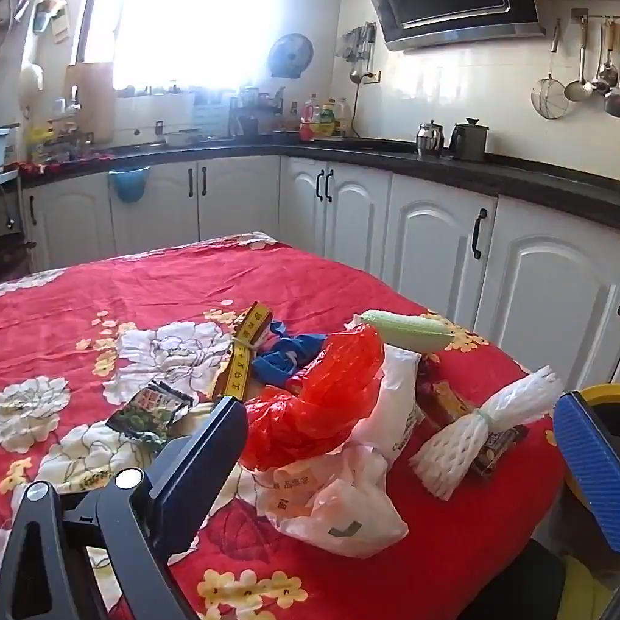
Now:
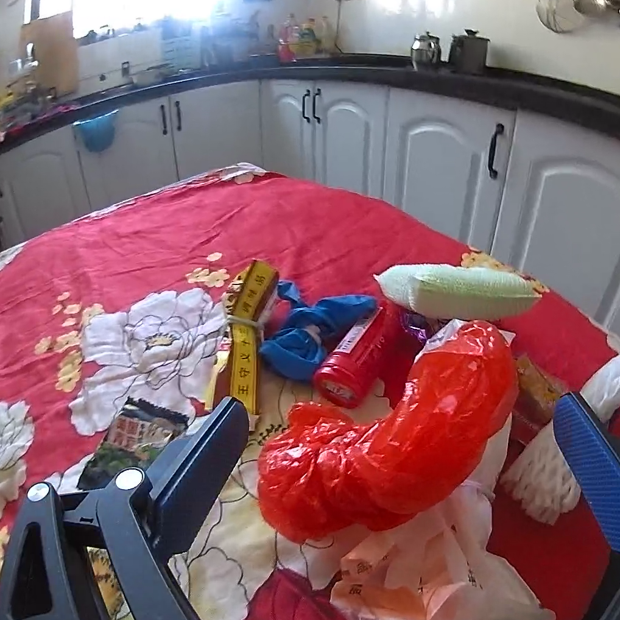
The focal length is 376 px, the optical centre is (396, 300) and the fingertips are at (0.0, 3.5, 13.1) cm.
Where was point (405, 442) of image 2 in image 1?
[315, 385]
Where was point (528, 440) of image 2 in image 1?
[431, 434]
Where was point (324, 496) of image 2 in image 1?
[271, 429]
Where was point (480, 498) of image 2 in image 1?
[376, 455]
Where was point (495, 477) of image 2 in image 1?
[394, 448]
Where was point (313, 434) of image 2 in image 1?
[273, 399]
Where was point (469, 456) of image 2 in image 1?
[350, 401]
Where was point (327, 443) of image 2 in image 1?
[279, 400]
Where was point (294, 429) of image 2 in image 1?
[262, 397]
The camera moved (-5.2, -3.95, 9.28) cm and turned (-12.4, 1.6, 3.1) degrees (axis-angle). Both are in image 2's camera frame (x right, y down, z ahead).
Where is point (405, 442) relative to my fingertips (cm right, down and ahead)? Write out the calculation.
Match in image 1: (315, 385)
Lens distortion: small
Corrected for the turn = (315, 385) rotated by (12.4, -1.6, -3.1) degrees = (309, 307)
Shift in y = 307 - 442 = -135 px
Pixels from centre = 307 - 300 = 7 px
Depth = (focal length * move down - pixels from centre * move ahead) / shift = (376 * (-3.95) - 7 * 9.28) / (-135) = (-1485.2 - 64.96) / (-135) = -1550.16 / (-135) = 11.5 cm
Right of the camera ~ 0.3 cm
Down from the camera ~ 4.6 cm
Offset = (right, down, depth) - fingertips = (0.3, 4.6, 11.5) - (0.0, 3.5, 13.1) = (0.3, 1.1, -1.6) cm
Would the fingertips close on that exact spot? yes
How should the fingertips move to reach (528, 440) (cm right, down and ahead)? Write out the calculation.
Match in image 1: (431, 434)
Lens distortion: too large to triangulate
Estimated depth ~ 20.5 cm
Right of the camera ~ 7.9 cm
Down from the camera ~ 8.4 cm
Offset = (right, down, depth) - fingertips = (7.9, 8.4, 20.5) - (0.0, 3.5, 13.1) = (7.9, 4.9, 7.4) cm
Would the fingertips close on that exact spot? no
